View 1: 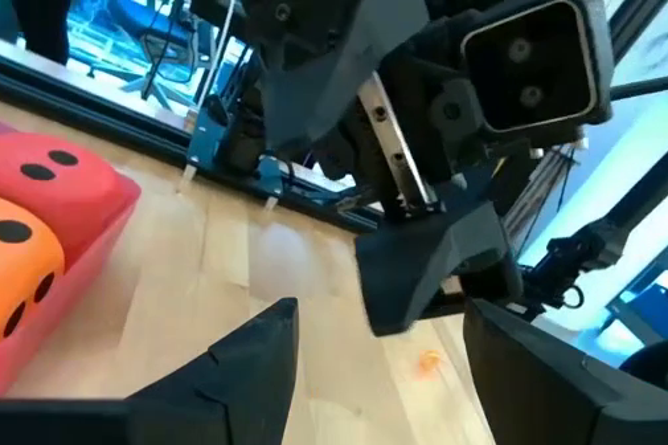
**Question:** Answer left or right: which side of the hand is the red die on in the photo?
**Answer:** Left

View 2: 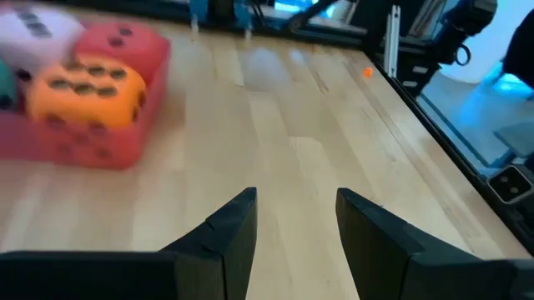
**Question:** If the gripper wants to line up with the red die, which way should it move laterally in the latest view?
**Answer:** Left

